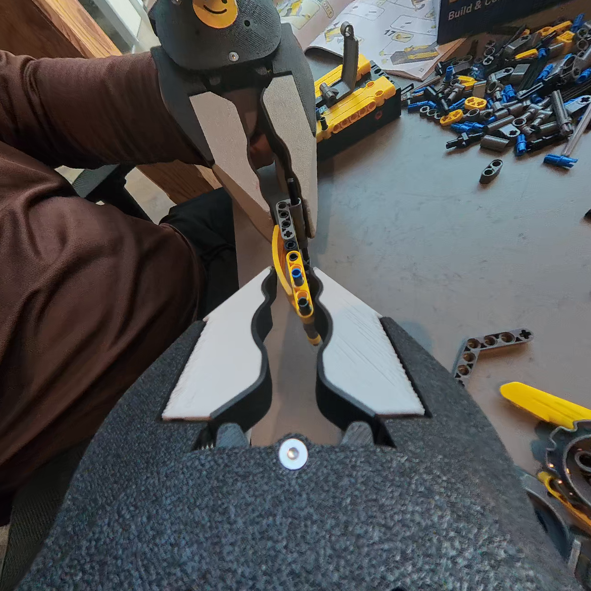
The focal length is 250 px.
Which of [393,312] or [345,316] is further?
[393,312]

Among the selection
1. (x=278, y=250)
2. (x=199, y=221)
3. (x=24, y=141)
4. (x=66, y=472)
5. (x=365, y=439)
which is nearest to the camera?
(x=365, y=439)

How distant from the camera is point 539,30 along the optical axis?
200 millimetres

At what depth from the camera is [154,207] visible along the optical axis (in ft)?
5.295

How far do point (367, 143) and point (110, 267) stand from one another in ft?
0.993

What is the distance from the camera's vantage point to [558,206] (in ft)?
0.504

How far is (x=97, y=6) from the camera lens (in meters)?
2.914

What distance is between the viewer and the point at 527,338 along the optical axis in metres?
0.133

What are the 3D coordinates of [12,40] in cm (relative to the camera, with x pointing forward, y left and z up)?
(58.4, 66.5, 60.1)

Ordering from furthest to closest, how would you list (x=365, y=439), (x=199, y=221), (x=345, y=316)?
(x=199, y=221) → (x=345, y=316) → (x=365, y=439)

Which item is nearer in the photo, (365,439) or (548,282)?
(365,439)

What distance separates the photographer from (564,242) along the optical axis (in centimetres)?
14.6

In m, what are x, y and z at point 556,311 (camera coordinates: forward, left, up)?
(0.136, -0.143, -0.009)

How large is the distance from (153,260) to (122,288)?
0.057 m

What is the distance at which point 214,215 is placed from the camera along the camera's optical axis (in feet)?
1.465

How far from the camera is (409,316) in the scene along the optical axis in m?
0.164

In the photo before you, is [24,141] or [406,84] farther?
[24,141]

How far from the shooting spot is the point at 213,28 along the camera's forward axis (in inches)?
5.77

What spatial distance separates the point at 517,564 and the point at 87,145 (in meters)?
0.458

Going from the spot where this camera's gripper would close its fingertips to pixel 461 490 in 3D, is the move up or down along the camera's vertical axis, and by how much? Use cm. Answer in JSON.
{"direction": "down", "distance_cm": 5.1}

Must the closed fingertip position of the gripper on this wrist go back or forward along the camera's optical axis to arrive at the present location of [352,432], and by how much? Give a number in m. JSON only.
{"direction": "back", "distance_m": 0.094}

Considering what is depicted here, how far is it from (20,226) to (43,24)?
704 millimetres

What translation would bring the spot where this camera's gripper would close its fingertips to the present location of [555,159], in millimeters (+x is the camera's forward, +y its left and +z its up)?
(6, -168, 73)

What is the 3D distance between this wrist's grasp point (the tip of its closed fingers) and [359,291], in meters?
0.058

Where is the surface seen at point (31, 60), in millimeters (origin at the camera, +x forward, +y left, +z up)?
(277, 295, 263)

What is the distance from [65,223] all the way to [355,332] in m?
0.353

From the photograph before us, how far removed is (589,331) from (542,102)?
0.535 ft
